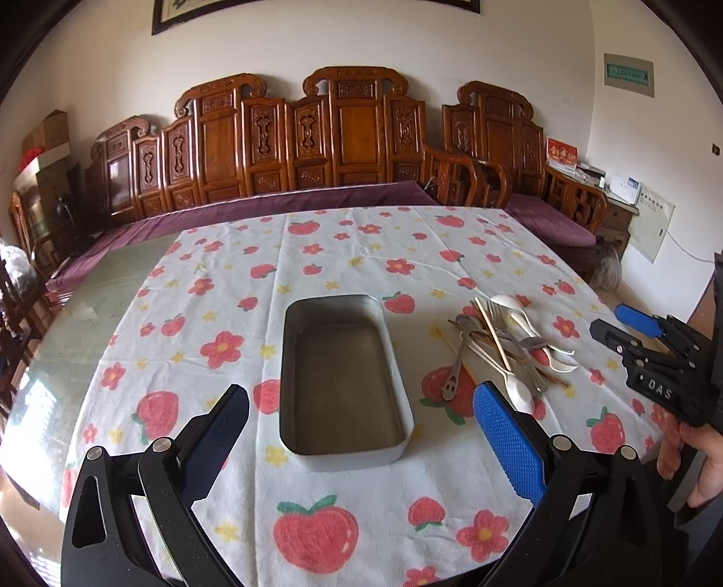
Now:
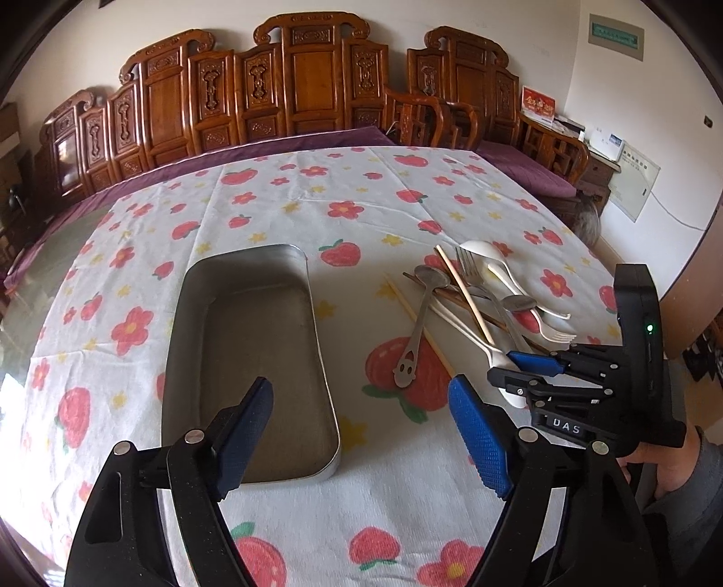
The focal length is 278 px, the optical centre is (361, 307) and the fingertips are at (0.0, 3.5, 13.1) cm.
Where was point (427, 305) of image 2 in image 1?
[465, 344]
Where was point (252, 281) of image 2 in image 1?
[335, 320]
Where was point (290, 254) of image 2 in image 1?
[367, 302]
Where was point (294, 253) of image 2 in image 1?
[371, 301]
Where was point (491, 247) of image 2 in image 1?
[514, 300]
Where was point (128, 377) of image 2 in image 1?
[222, 386]
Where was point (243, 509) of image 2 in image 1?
[329, 485]
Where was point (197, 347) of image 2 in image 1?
[292, 366]
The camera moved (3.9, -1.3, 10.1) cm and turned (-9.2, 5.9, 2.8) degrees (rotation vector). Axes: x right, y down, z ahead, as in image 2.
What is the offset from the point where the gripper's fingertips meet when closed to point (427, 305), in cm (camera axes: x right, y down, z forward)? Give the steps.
In image 1: (465, 344)
Lens distortion: too large to triangulate
Estimated depth ≈ 28.9 cm
Right of the camera ≈ 7.0 cm
Down from the camera ≈ -0.1 cm
From the fingertips = (right, down, depth) - fingertips = (7.0, -0.1, 28.9) - (0.0, 3.5, 13.1) = (7.0, -3.6, 15.8) cm
If I closed now, would that point be between the fingertips? no
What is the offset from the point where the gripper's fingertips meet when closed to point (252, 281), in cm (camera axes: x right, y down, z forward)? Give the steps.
In image 1: (335, 320)
Lens distortion: too large to triangulate
Estimated depth ≈ 28.3 cm
Right of the camera ≈ -11.6 cm
Down from the camera ≈ -2.8 cm
From the fingertips = (right, down, depth) - fingertips = (-11.6, -2.8, 28.3) - (0.0, 3.5, 13.1) = (-11.6, -6.3, 15.2) cm
If I closed now, would that point be between the fingertips? no
